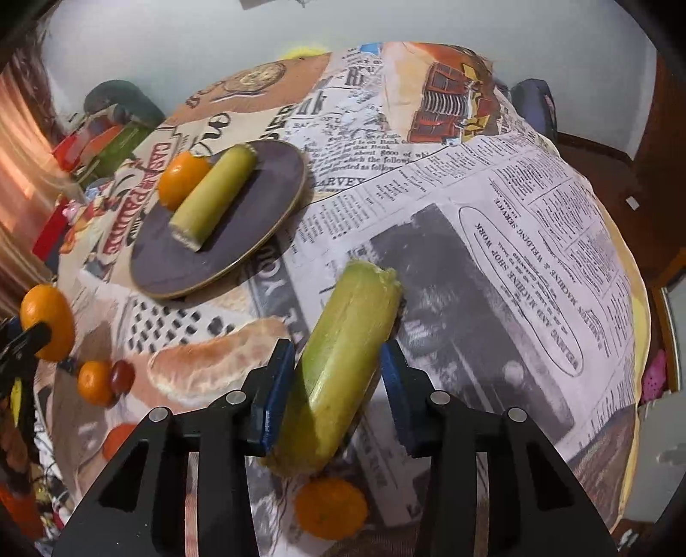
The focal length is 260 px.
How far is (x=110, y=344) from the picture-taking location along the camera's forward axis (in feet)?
0.579

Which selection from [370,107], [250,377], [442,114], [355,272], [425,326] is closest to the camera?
[250,377]

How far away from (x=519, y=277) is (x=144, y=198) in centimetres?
46.2

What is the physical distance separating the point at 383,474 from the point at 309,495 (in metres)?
0.038

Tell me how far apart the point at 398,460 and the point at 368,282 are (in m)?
0.089

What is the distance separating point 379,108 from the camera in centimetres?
26.2

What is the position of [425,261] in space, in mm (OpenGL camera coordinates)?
(56, 14, -157)

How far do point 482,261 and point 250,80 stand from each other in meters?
0.541

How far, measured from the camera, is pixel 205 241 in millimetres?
206

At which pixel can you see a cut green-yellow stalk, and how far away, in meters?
[343, 364], 0.098 meters

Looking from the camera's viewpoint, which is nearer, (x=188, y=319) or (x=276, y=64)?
(x=188, y=319)

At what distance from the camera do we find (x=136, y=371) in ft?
0.515

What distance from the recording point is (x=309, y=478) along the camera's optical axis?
0.362 ft

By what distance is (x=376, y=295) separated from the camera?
0.364 ft

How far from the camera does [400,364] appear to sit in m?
0.096

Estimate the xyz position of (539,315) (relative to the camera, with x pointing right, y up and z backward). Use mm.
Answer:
(122, -19, -123)

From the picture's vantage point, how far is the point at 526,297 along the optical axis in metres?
0.130

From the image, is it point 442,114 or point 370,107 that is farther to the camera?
point 370,107
